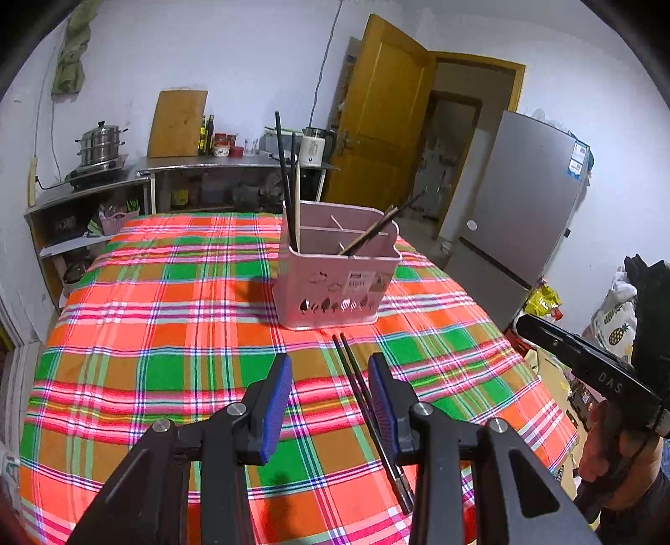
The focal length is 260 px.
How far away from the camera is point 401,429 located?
7.1 cm

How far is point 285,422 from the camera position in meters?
0.227

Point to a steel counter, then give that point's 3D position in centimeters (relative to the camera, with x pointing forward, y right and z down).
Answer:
(218, 164), at (109.0, -57.3, -64.9)

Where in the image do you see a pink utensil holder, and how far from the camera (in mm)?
[335,277], 307 mm

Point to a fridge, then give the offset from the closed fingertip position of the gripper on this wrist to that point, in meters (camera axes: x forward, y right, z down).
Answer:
(519, 201), offset (0.789, 0.885, -0.464)

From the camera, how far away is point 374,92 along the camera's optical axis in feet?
4.498

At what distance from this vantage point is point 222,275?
0.377 m

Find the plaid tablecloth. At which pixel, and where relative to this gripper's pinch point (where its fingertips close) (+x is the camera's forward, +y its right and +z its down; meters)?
(168, 336), offset (0.131, -0.197, 0.017)

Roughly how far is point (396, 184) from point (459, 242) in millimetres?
1077

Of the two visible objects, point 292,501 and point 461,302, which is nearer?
point 292,501

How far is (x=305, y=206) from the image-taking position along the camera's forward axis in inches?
13.20

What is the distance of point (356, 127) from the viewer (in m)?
1.495

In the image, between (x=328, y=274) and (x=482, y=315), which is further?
(x=482, y=315)

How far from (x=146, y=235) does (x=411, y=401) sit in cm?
57.1

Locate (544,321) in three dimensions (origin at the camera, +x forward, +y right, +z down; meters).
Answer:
(0.152, 0.169, 0.022)

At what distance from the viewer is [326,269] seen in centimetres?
29.5

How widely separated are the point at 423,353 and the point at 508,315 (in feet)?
3.509

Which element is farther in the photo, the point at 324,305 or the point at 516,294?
the point at 516,294

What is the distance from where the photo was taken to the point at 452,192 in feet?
9.238

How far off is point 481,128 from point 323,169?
2303 millimetres

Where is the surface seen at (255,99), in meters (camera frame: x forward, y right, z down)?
(1.294, -0.508, -1.276)
